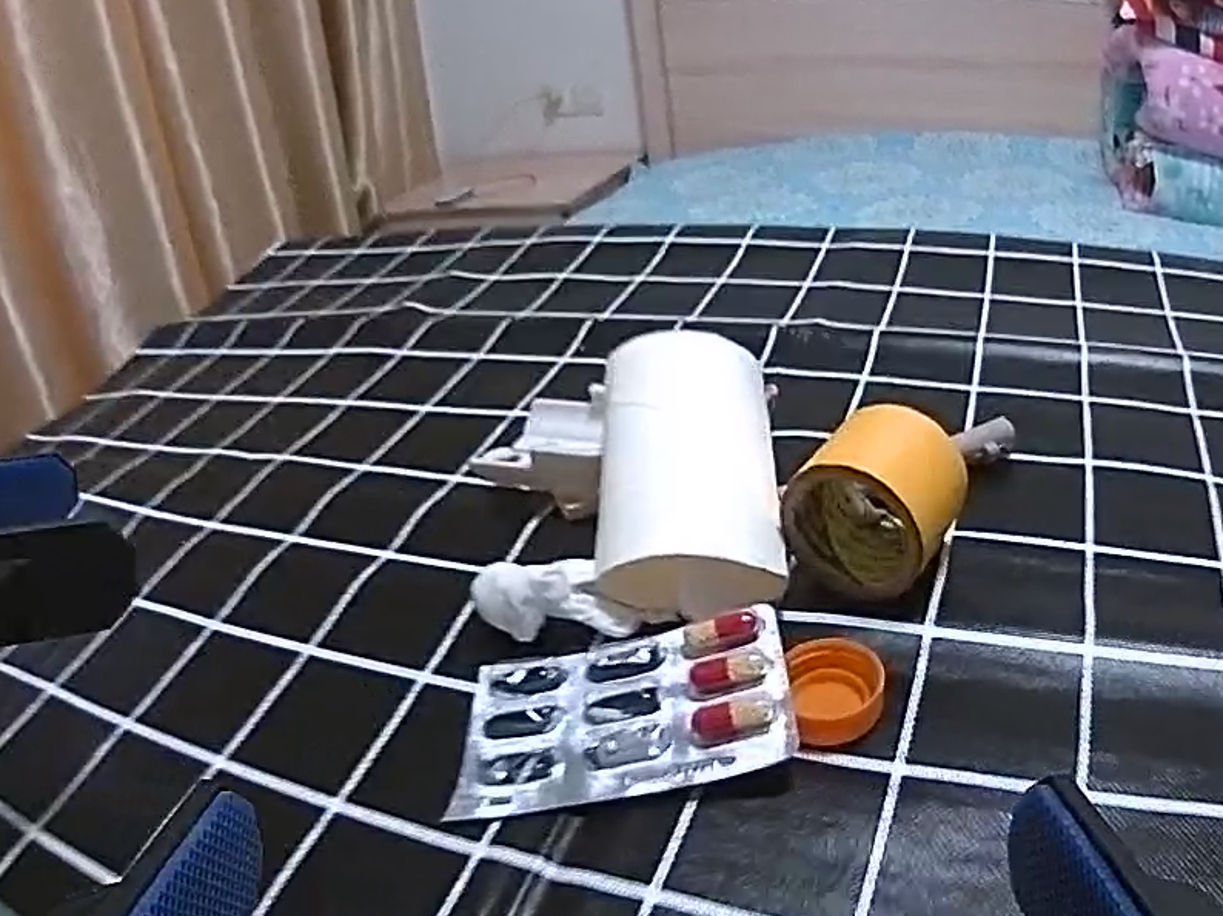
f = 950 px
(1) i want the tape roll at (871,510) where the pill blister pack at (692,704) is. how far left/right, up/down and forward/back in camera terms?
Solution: 0.055 m to the left, 0.053 m down, 0.031 m back.
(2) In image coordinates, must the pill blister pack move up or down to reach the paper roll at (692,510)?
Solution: Up.
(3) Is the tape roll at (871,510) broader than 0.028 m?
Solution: Yes.
